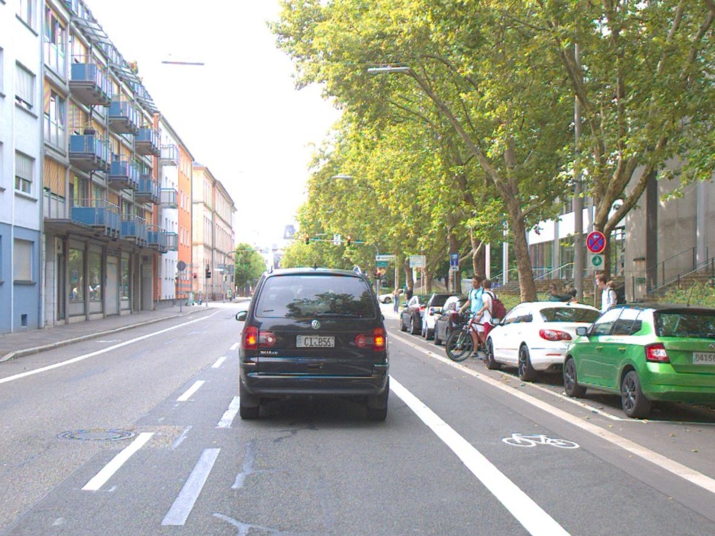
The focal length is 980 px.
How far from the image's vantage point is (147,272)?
62.6 metres

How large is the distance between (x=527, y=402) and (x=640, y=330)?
192cm

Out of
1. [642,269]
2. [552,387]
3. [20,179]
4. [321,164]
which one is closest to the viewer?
[552,387]

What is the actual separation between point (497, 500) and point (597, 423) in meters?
5.15

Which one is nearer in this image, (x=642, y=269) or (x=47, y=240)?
(x=47, y=240)

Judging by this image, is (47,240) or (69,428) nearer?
(69,428)

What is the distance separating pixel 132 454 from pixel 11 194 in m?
24.1

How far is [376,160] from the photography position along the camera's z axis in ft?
191

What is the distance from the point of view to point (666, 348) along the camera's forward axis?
12607 mm

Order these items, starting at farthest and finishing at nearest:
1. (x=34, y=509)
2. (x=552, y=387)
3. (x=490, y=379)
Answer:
(x=490, y=379) → (x=552, y=387) → (x=34, y=509)

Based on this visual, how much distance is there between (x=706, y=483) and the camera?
27.5 feet

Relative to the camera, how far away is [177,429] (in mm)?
10461

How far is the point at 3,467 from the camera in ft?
26.7

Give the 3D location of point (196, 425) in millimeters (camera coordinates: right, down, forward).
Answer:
(-1791, 1670, 10785)

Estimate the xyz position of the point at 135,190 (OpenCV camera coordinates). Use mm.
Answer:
(-11574, -3881, 50510)

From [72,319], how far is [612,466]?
34.0 m

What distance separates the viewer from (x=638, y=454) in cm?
975

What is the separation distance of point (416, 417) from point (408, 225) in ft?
168

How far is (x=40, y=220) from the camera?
34.2m

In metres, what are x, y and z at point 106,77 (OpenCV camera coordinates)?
(-10.78, -7.76, 41.53)

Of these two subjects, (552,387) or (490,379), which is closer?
(552,387)

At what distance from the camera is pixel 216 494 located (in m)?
7.27

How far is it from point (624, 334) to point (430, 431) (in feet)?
14.2
